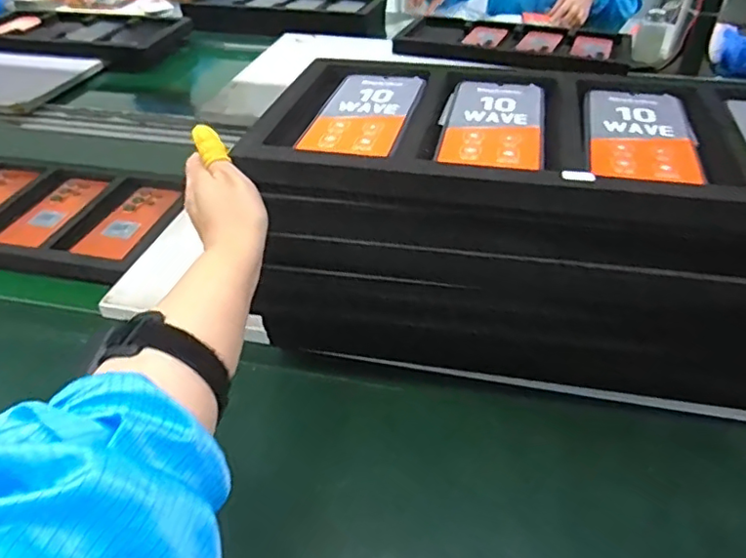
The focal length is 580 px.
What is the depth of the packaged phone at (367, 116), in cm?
49.1
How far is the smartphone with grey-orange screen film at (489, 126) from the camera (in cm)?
47.1
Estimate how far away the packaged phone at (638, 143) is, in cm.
45.5
